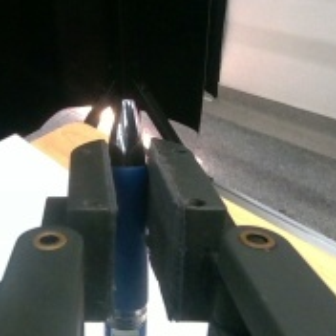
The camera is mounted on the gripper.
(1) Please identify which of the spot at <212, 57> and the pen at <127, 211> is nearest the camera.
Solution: The pen at <127, 211>
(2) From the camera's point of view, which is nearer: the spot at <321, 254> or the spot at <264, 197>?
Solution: The spot at <321, 254>
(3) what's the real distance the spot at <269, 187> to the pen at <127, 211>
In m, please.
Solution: Approx. 1.40m
